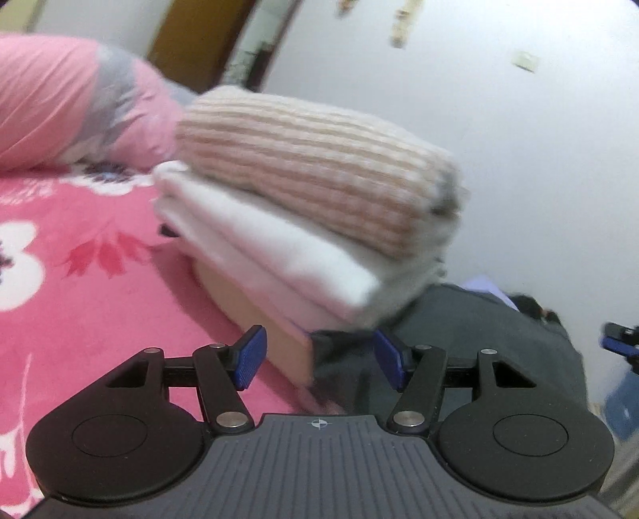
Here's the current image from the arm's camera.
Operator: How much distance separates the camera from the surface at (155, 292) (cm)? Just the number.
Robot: 27.6
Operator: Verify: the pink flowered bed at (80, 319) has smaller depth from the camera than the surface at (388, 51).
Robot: yes
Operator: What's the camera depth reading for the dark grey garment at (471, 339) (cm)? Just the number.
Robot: 21.5
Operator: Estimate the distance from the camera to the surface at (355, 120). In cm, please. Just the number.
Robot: 17.9
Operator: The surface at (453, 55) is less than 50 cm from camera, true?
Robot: no
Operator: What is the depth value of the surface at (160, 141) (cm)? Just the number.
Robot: 59.3
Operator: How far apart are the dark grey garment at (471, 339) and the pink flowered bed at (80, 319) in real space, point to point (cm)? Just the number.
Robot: 33.5
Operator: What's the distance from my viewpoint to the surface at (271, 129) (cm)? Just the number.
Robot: 19.1
